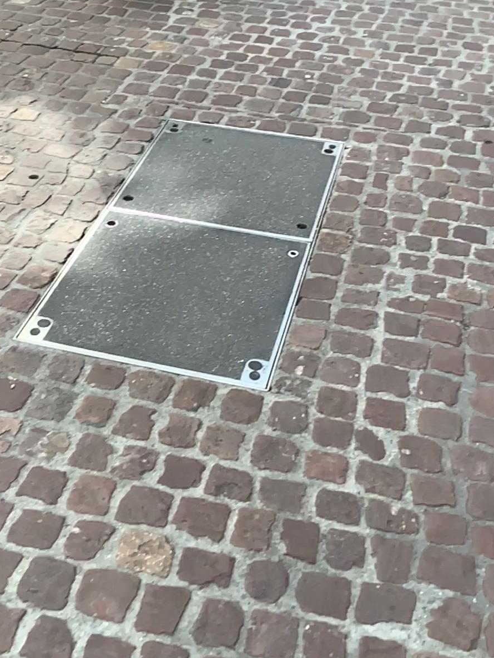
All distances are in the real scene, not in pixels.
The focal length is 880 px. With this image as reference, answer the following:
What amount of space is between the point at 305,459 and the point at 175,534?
0.34 meters

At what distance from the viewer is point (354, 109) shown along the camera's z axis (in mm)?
3300

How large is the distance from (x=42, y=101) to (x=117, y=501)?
1.94m

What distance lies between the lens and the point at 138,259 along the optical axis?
8.24 feet

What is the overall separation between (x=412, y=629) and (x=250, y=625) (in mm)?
288

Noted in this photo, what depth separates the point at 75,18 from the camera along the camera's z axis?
3.95 m

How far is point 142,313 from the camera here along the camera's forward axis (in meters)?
2.32

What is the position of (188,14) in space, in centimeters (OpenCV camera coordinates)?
(-27, -148, 404)

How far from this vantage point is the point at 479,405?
209cm

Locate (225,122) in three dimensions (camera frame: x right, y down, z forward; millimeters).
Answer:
(-77, -759, 3199)

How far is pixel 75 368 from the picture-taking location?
7.04ft

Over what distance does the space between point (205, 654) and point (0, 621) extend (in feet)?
1.21

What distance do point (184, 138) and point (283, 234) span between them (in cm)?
69

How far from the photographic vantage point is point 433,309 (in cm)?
236

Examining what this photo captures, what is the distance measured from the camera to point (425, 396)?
2.11m

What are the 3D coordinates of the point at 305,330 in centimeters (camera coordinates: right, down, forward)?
(15, 0, 229)

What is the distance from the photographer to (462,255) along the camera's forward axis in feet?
8.40

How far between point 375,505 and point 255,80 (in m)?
2.13
